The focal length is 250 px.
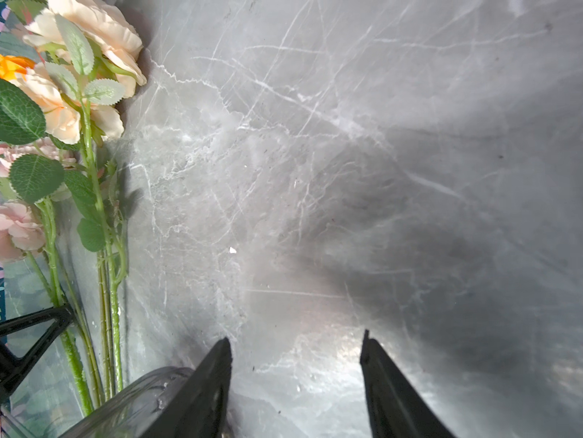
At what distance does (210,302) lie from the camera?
0.585ft

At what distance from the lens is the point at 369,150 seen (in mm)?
116

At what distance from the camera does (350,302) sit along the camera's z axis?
123 millimetres

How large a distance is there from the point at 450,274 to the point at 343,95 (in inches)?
3.59

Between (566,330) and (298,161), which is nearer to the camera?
(566,330)

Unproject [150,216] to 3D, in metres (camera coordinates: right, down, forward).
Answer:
(-0.124, -0.002, 0.217)

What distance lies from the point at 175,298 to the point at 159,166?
104mm

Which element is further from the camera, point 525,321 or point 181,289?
point 181,289

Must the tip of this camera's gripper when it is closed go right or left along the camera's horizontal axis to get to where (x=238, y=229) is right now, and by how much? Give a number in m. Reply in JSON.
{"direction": "left", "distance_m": 0.035}

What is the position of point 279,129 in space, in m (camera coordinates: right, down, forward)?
(-0.007, -0.049, 0.143)

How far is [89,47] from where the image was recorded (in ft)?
0.581

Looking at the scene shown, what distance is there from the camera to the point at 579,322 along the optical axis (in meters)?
0.081

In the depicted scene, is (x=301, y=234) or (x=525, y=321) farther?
(x=301, y=234)

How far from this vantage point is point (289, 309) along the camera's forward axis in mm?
142

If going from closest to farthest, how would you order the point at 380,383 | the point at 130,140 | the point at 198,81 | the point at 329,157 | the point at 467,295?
the point at 380,383 < the point at 467,295 < the point at 329,157 < the point at 198,81 < the point at 130,140

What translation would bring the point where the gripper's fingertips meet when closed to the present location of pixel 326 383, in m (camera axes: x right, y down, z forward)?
(0.018, 0.033, 0.036)

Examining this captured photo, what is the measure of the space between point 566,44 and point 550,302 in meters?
0.084

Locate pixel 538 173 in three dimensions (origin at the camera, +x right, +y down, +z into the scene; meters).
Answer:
(0.088, -0.015, 0.085)

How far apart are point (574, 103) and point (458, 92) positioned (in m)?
0.034

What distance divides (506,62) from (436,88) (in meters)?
0.023

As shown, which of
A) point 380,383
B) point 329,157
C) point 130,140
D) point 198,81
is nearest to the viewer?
point 380,383

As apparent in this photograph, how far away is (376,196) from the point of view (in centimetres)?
11.5

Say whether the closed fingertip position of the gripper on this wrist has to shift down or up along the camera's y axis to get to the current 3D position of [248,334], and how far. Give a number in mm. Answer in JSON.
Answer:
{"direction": "down", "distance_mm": 22}

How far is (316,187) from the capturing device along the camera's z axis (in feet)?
0.431

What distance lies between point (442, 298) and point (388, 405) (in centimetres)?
5.2

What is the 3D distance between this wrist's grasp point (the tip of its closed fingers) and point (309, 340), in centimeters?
4.4

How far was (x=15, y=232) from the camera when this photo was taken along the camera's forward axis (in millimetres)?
300
